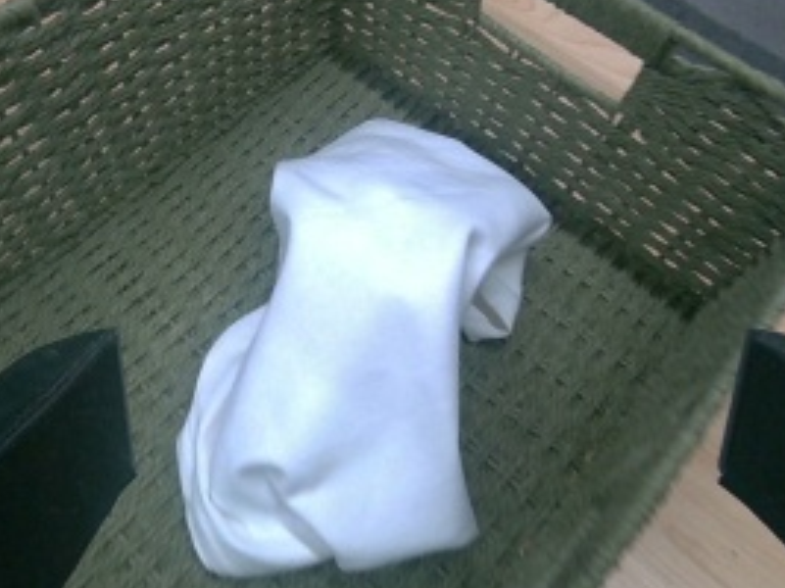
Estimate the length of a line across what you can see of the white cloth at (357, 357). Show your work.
True size: about 20.2 cm
Endpoints: (309, 564), (412, 126)
Apparent size = sqrt((412 - 309)^2 + (564 - 126)^2) = 450 px
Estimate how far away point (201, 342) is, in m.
0.290
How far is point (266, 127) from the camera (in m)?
0.346
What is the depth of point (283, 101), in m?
0.356
